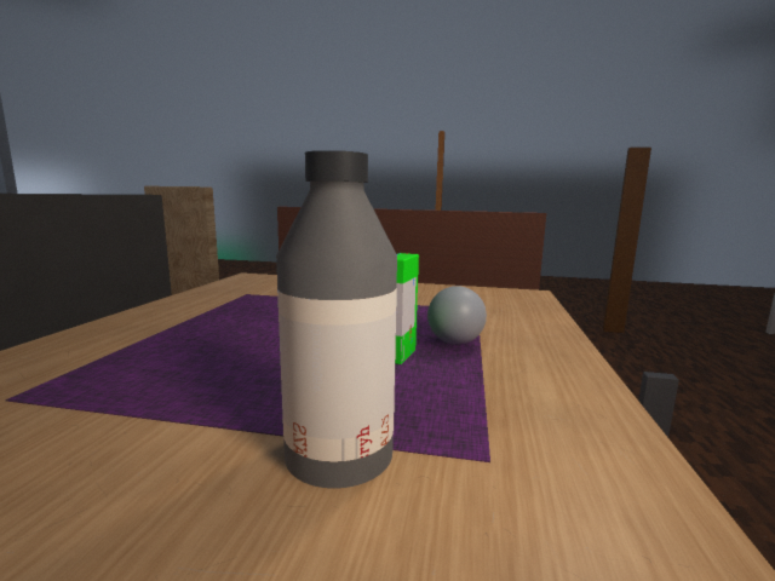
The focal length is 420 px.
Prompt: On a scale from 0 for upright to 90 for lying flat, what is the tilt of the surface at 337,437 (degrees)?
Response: 0

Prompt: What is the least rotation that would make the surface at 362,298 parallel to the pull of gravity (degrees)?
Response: 1

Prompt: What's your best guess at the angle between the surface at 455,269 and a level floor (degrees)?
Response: 90

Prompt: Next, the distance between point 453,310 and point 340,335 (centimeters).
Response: 20.9

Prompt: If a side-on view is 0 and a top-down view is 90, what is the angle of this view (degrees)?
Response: 13

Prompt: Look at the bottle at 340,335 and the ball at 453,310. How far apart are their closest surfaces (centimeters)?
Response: 14.7

